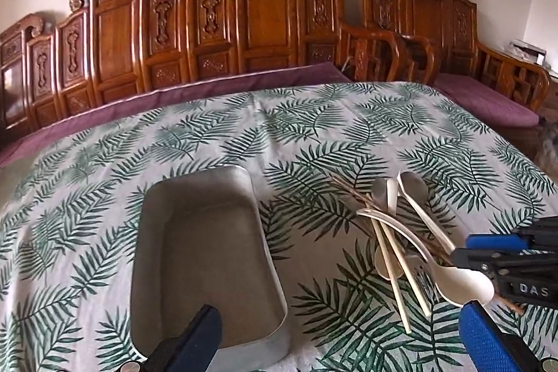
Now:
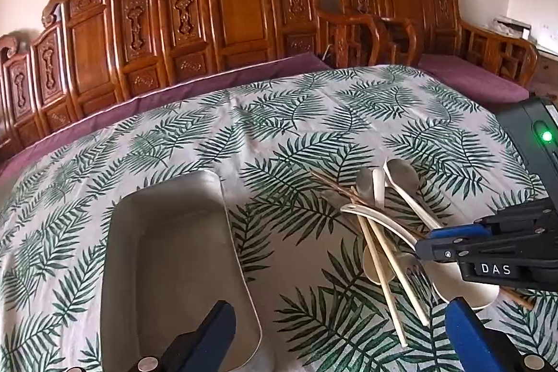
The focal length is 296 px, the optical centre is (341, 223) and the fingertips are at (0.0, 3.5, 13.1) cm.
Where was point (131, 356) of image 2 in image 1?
[153, 330]
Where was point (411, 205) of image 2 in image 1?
[420, 214]
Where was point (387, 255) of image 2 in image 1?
[397, 256]
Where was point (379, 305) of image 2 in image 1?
[387, 299]
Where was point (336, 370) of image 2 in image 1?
[345, 352]
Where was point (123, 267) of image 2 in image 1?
[150, 248]
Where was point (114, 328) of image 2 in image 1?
[141, 303]
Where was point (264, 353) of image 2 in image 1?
[283, 331]
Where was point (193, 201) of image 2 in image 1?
[221, 194]
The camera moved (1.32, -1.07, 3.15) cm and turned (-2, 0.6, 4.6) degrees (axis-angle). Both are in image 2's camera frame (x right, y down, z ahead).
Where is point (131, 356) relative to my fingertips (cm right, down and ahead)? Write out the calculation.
In image 1: (153, 330)
Lens distortion: too large to triangulate
Depth ≈ 17.0 cm
Right of the camera ≈ -16.4 cm
Down from the camera ≈ 10.4 cm
From the fingertips = (right, down, depth) - fingertips = (-16.4, 10.4, 17.0) - (0.0, 3.5, 13.1) = (-16.4, 6.9, 3.9) cm
If I closed now, would that point be between the fingertips? no
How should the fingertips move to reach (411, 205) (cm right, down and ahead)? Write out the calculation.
In image 1: (420, 214)
Lens distortion: small
With the camera's turn undone = (420, 214) rotated by (2, -0.6, -4.6) degrees = (415, 198)
Disparity in y = 198 - 205 = -7 px, too small to triangulate
Depth ≈ 31.4 cm
Right of the camera ≈ 7.6 cm
Down from the camera ≈ -1.9 cm
From the fingertips = (right, down, depth) - fingertips = (7.6, -1.9, 31.4) - (0.0, 3.5, 13.1) = (7.6, -5.4, 18.3) cm
If I closed now, would that point be between the fingertips? no
